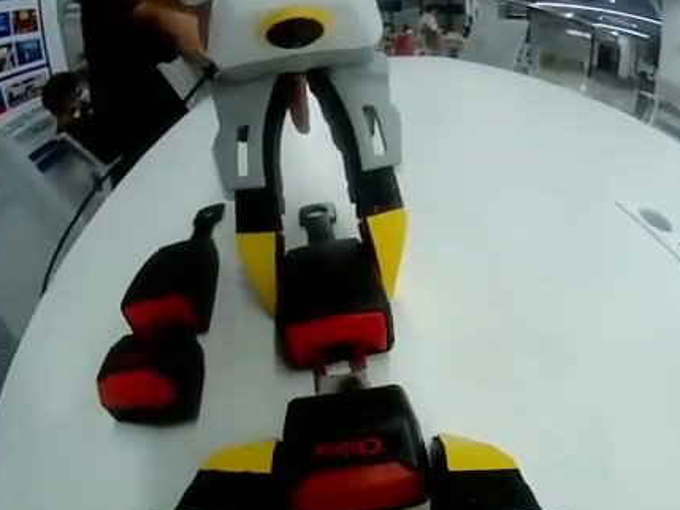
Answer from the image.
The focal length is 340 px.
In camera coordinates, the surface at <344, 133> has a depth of 16.2 centimeters.
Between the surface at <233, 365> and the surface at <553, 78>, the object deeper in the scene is the surface at <553, 78>.
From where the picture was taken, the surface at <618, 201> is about 26.2 centimeters away.
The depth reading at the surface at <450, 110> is 50.3 centimeters.
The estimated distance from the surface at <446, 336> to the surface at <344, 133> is 11.5 centimeters.
